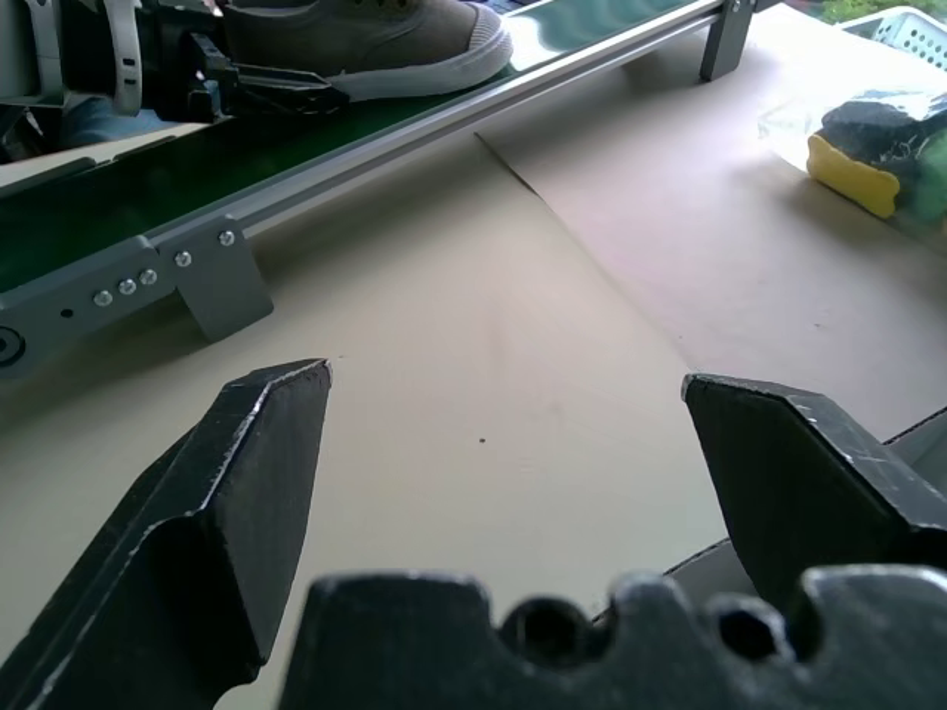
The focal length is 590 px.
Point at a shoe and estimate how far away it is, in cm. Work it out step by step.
Position in the image: (376, 48)
Opposite edges: (231, 50), (511, 50)
Span in the image = 511 - 231 = 280 px
Real span ≈ 14.3 cm
Depth = focal length · real span / span in the image = 590 · 14.3 / 280 = 30.1 cm
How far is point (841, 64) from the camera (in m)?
0.51
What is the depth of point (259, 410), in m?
0.07
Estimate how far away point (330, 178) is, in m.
0.28
